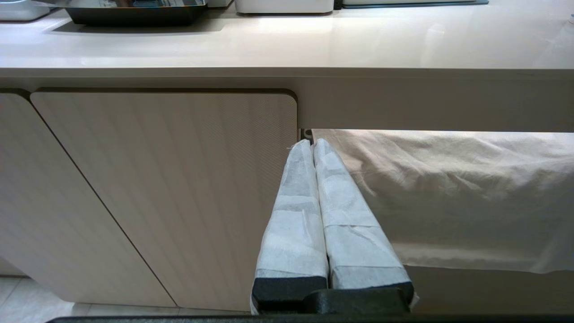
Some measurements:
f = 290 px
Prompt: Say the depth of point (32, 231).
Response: From the viewpoint of this photo, point (32, 231) is 28.7 in away.

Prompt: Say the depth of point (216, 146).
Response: From the viewpoint of this photo, point (216, 146) is 18.9 in away.

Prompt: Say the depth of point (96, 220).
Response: From the viewpoint of this photo, point (96, 220) is 26.2 in away.

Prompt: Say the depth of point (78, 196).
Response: From the viewpoint of this photo, point (78, 196) is 23.9 in away.

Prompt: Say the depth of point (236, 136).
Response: From the viewpoint of this photo, point (236, 136) is 18.2 in away.

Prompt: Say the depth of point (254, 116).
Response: From the viewpoint of this photo, point (254, 116) is 17.2 in away.

